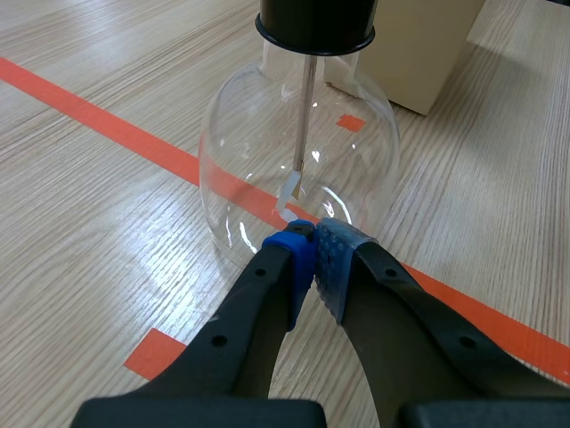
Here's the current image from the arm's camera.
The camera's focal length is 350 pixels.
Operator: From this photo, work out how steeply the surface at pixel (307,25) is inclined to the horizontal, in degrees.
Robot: 82
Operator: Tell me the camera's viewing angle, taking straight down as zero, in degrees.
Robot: 38
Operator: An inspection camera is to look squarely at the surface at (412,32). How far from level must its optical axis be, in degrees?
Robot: 2
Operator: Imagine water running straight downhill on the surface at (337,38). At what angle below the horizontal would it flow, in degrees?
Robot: 79
